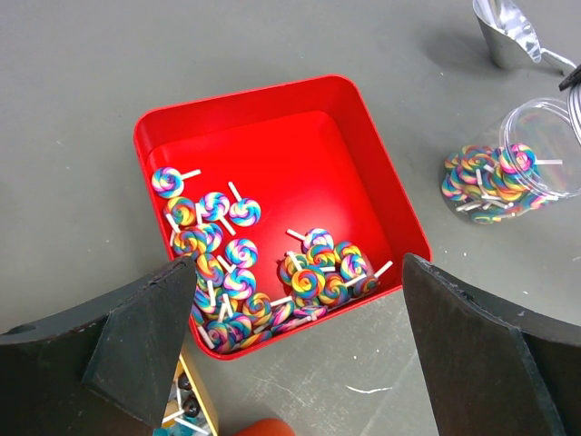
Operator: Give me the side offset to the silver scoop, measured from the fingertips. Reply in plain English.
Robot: Estimate: 21.2 cm right.
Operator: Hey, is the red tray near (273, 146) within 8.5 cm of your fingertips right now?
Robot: no
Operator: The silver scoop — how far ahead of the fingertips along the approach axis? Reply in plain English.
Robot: Looks like 29.6 cm.
